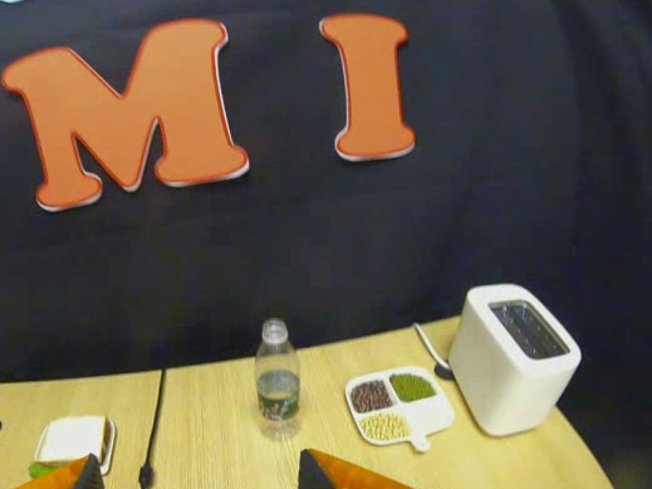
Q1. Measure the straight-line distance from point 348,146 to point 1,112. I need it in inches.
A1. Approximately 22.8 inches.

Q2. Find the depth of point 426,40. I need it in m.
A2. Approximately 0.666 metres.

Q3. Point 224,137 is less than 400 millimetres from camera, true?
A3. No.

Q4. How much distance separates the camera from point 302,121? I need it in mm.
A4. Approximately 651 millimetres.

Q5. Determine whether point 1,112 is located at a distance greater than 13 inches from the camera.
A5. Yes.

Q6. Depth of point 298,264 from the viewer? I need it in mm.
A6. Approximately 750 millimetres.

